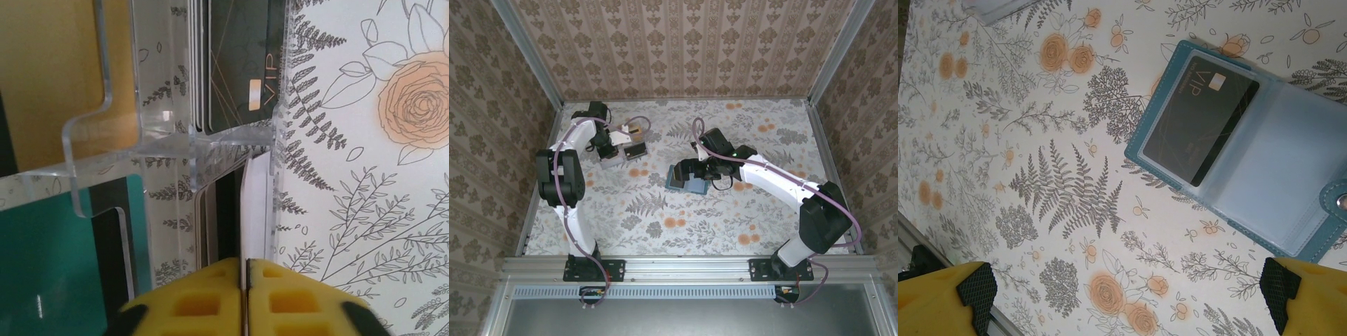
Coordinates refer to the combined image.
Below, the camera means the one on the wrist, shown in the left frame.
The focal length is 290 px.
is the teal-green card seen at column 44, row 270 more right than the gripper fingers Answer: no
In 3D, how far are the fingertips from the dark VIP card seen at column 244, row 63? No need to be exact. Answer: The dark VIP card seen at column 244, row 63 is located 3 inches from the end effector's fingertips.
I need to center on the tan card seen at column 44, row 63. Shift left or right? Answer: The tan card seen at column 44, row 63 is positioned to the gripper's left.
